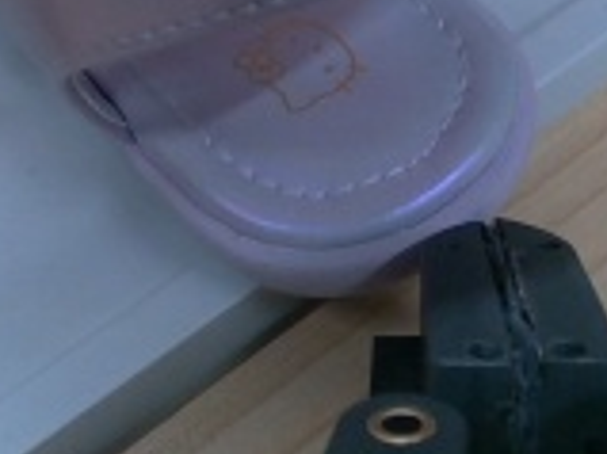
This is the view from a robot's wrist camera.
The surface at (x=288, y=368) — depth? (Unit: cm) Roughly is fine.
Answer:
12
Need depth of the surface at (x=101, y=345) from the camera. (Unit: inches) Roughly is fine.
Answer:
5
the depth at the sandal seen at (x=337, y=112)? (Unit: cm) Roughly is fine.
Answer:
12
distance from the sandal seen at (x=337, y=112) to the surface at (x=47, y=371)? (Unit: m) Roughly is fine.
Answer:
0.05
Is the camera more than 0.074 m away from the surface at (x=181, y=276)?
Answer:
yes
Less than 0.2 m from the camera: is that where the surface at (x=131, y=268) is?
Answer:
yes
